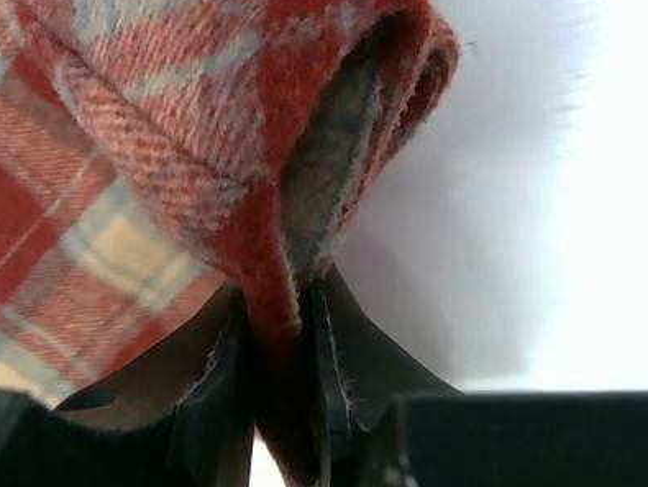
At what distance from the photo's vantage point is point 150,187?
111mm

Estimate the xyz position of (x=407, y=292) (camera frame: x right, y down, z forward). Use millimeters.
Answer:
(28, 16, 221)

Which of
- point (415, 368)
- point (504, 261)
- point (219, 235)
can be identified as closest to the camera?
point (415, 368)

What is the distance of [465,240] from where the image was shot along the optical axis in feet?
0.677

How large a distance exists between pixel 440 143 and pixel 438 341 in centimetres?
7.2

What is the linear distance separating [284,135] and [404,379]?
0.043 metres

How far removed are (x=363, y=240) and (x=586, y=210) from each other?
0.227ft

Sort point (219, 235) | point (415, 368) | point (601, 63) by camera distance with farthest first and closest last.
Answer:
point (601, 63) > point (219, 235) > point (415, 368)

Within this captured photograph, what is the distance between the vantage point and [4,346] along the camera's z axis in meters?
0.216

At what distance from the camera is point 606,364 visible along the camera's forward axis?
0.699 feet

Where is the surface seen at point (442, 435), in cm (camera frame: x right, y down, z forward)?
(0.6, 1.0, 3.3)

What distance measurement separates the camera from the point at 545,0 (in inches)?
6.60

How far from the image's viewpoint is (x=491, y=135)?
188mm

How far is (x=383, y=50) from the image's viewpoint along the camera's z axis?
0.111 meters

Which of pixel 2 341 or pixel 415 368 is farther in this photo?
pixel 2 341

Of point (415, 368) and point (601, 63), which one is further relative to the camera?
point (601, 63)

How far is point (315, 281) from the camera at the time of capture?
126 mm

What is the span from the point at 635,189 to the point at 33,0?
0.528 ft

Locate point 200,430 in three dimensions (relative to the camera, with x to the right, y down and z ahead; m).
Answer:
(-0.013, 0.019, 0.067)

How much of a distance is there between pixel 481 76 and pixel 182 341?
12.4 centimetres

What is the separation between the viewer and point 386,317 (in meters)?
0.228

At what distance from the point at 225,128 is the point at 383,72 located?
30 millimetres
